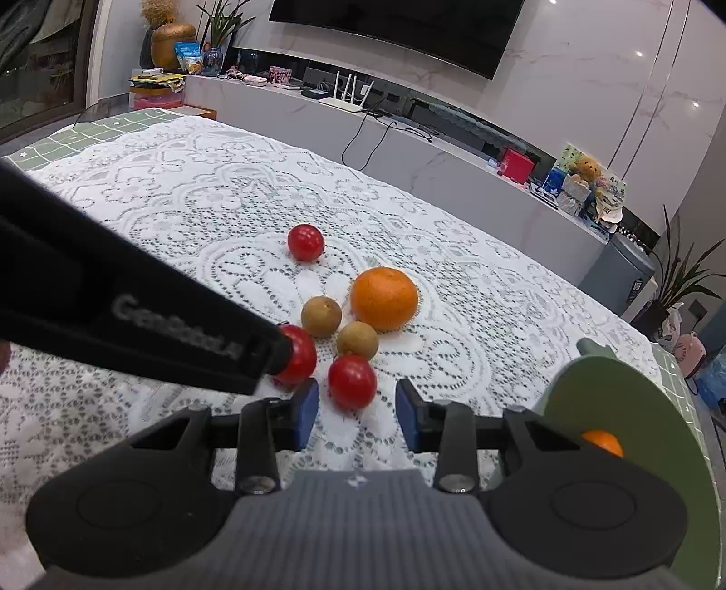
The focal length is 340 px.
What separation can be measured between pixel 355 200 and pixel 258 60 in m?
1.935

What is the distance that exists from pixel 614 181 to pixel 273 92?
1.739 meters

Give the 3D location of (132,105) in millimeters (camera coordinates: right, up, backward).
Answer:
(-1505, 1333, -1600)

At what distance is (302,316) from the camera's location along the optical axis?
0.706ft

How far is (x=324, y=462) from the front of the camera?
162 mm

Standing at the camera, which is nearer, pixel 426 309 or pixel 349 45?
pixel 426 309

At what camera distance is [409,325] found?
261 millimetres

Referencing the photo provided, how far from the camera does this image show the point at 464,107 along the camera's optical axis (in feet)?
4.549

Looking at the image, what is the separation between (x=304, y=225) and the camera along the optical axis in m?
0.274

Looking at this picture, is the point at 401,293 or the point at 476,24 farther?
the point at 476,24

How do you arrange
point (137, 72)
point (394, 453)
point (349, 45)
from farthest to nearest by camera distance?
point (137, 72) → point (349, 45) → point (394, 453)

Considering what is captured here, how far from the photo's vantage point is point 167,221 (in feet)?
0.877

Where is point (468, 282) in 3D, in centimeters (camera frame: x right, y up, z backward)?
(11.3, 2.4, -33.7)

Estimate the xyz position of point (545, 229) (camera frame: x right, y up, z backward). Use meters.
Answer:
(0.829, 0.338, -1.318)

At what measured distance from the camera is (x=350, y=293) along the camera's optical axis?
244 mm

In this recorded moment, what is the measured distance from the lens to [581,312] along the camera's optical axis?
381mm

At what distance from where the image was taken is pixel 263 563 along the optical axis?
36 millimetres

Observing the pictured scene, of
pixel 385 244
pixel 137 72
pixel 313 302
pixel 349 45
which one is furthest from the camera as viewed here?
pixel 137 72

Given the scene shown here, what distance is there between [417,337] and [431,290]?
0.225 feet

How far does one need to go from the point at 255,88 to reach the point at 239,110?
0.160 metres

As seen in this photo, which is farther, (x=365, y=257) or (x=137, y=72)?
(x=137, y=72)

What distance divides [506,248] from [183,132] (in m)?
0.526

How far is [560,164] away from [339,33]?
129.7 centimetres
